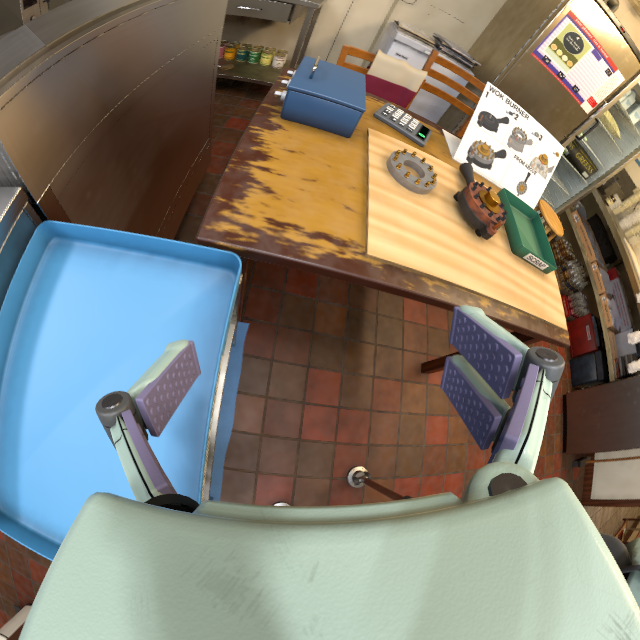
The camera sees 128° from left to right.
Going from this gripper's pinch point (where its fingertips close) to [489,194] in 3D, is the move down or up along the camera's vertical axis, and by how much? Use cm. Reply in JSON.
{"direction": "up", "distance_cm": 31.5}

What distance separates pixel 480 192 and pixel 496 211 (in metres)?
0.060

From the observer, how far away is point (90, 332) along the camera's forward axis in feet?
0.991

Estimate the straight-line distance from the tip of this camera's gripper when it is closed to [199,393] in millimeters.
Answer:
262

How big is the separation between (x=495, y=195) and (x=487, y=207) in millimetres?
47

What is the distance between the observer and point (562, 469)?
148.5 centimetres

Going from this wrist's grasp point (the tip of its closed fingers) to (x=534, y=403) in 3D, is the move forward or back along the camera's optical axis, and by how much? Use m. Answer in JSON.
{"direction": "back", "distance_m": 0.075}

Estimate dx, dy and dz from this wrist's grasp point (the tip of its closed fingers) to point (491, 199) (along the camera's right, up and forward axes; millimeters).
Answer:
(406, 302, 424)

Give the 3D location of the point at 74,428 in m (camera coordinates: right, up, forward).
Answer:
(-0.320, -0.141, 0.257)

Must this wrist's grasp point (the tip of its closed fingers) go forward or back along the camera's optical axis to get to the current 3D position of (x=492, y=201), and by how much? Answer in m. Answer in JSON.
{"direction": "forward", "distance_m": 0.425}

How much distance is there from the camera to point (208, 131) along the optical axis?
3.256ft

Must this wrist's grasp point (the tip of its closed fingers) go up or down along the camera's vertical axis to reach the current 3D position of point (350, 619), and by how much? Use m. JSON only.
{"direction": "down", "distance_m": 0.016}

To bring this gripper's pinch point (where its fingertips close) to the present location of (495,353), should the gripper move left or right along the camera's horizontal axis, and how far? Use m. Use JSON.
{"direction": "right", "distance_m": 0.061}

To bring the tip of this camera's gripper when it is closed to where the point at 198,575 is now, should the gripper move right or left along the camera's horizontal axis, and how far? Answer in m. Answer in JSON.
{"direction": "left", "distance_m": 0.016}

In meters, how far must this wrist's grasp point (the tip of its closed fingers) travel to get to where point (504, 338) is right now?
0.078

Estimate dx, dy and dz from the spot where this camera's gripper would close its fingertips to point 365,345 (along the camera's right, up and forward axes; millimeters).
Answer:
(205, -100, 1154)

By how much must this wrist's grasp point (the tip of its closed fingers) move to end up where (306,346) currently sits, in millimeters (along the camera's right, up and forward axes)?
(-58, -95, 1069)

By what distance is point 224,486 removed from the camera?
3.021ft

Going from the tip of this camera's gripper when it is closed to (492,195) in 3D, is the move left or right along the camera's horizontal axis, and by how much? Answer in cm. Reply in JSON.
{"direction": "right", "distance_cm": 41.0}
